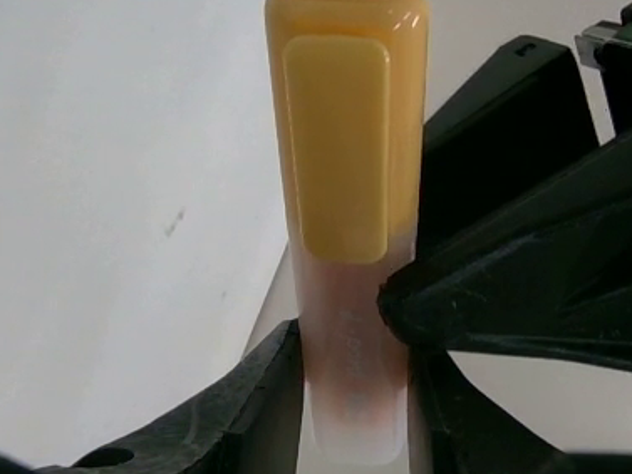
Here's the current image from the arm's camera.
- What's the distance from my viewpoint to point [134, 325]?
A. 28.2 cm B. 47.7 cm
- B.
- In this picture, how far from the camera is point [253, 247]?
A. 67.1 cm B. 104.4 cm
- A.
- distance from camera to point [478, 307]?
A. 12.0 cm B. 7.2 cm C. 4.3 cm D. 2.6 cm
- A.
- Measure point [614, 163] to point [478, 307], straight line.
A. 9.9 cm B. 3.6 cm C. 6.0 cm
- B.
